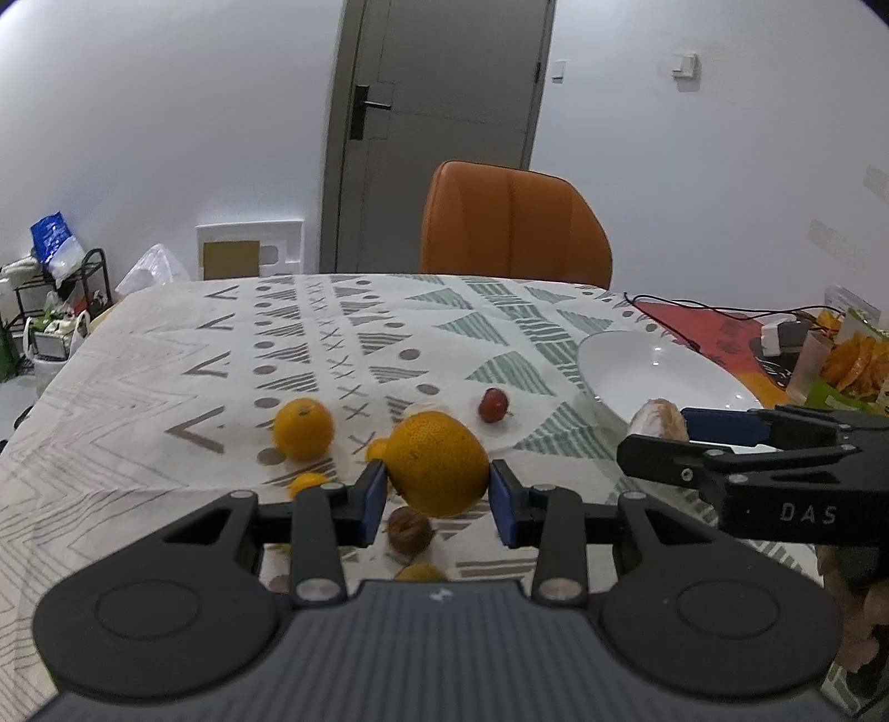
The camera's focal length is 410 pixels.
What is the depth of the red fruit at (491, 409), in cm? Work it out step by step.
Physical span ≈ 2.7 cm
Endpoints: (485, 423), (502, 390)
Span in pixels = √((502 − 485)² + (423 − 390)²) = 37 px
Distance from the camera = focal length × physical span / span in pixels = 410 × 2.7 / 37 = 29.9 cm
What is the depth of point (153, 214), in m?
1.296
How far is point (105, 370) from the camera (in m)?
0.277
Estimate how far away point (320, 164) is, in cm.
144.4
